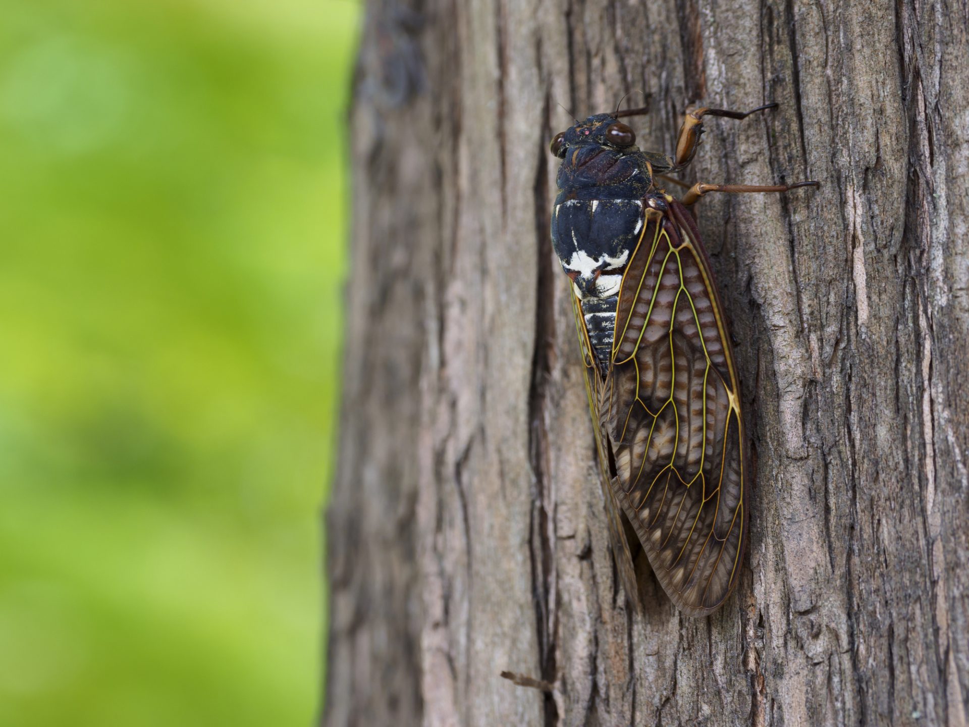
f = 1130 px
### wondering how long the cicada is
Give it in mm.
Roughly 59 mm.

### Distance of the cicada from the lens in mm?
Close to 132 mm.

